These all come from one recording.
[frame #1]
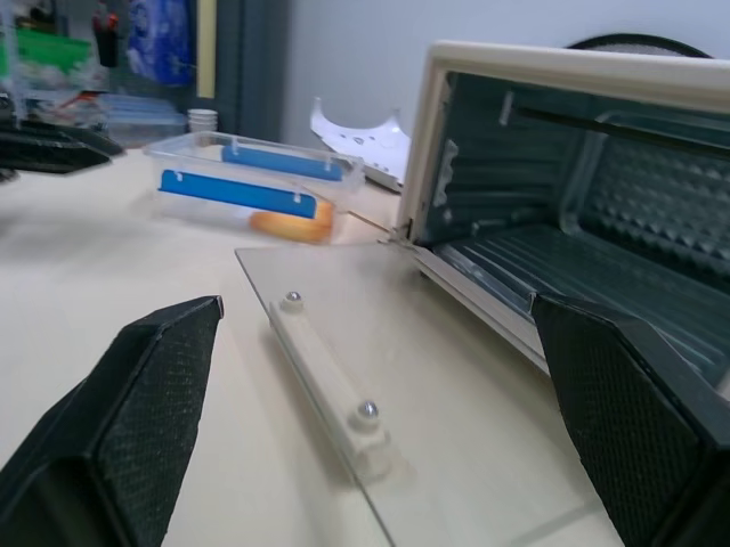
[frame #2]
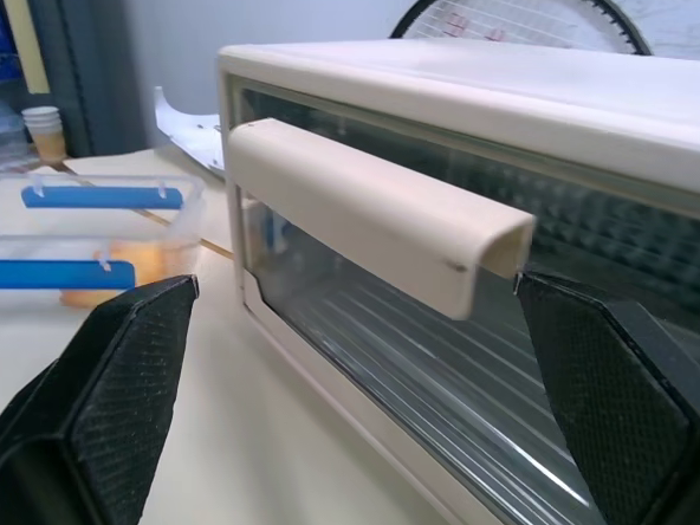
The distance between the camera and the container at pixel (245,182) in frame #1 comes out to 414 mm.
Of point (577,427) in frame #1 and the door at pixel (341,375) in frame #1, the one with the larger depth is the door at pixel (341,375) in frame #1.
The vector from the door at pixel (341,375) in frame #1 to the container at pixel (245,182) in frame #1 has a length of 244 mm.
